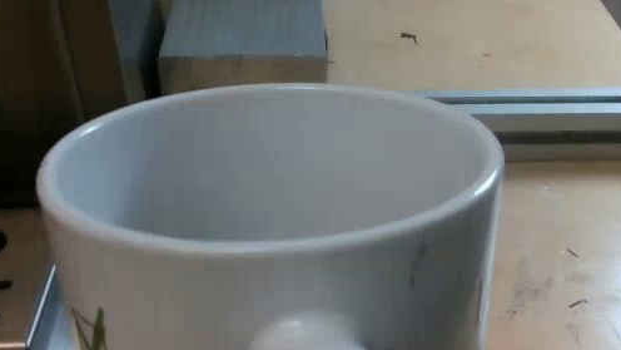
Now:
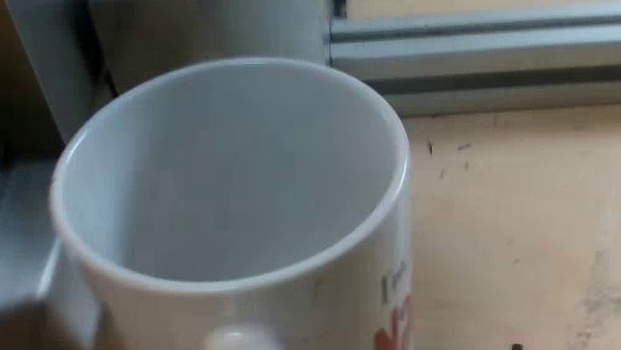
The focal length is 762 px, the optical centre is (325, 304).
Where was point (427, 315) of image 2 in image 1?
hidden
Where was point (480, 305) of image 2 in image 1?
hidden
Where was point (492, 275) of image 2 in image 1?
hidden
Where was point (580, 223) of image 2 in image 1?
[508, 240]
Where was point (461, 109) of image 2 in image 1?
hidden
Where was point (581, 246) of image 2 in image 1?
[509, 255]
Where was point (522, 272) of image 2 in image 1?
hidden
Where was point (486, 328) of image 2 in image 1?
hidden
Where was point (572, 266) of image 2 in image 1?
[503, 268]
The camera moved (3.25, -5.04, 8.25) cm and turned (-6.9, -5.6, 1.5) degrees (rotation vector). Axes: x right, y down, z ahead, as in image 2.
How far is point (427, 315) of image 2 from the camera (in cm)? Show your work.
Same point in image 1: hidden, so can't triangulate
Depth ≈ 26.4 cm
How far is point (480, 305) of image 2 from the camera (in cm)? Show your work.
Same point in image 1: hidden, so can't triangulate
Depth ≈ 26.5 cm
